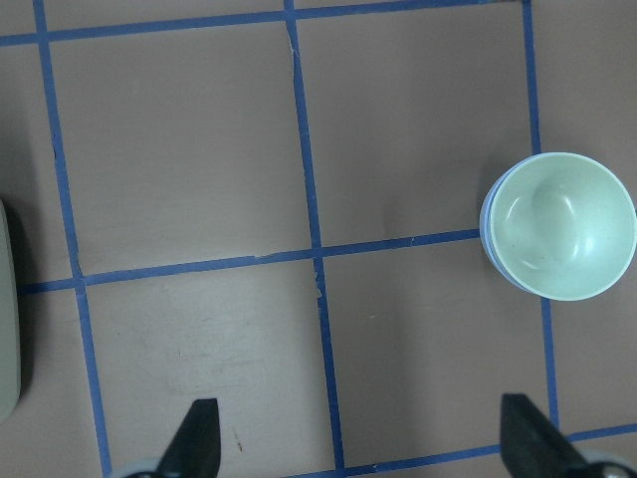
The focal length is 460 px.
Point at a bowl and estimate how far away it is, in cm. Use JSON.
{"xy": [558, 219], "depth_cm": 47.7}
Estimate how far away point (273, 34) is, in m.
0.46
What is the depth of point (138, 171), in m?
0.46
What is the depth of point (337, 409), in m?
0.49
